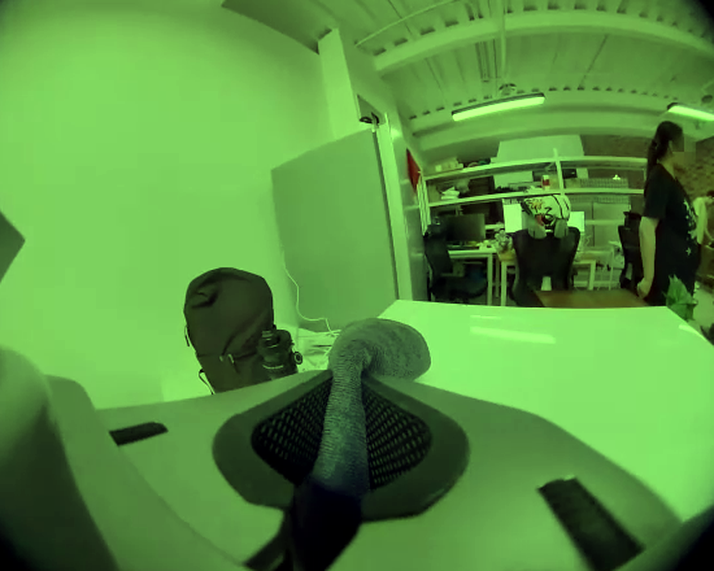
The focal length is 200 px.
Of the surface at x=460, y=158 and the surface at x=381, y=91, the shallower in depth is the surface at x=381, y=91.
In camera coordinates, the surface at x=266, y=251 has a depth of 2.8 ft.
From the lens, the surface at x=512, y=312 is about 0.8 ft away.
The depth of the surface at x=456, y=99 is 6.3 ft.
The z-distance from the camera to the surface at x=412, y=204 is 2.4 ft.
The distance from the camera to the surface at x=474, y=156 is 9.7 ft.
